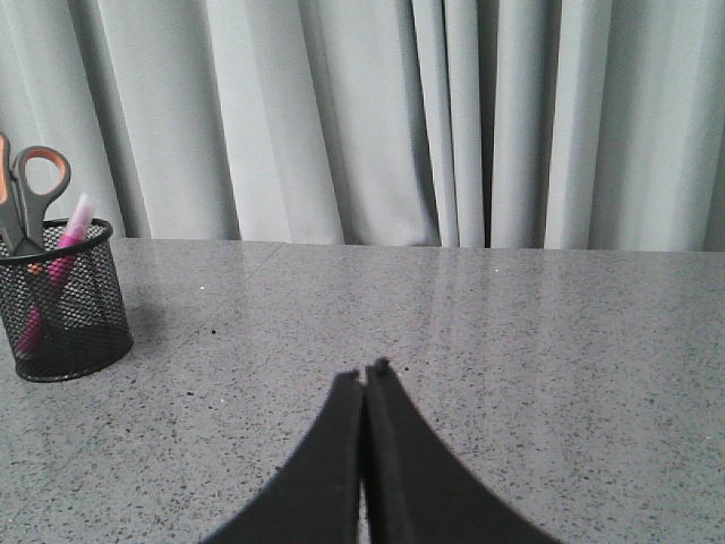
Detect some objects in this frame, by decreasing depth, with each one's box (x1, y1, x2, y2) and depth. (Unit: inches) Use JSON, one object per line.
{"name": "white curtain", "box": [0, 0, 725, 250], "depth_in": 22.8}
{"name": "scissors", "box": [0, 133, 70, 256], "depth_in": 16.6}
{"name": "black mesh pen holder", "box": [0, 219, 133, 382], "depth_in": 15.6}
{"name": "pink marker", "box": [17, 193, 94, 355], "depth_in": 15.3}

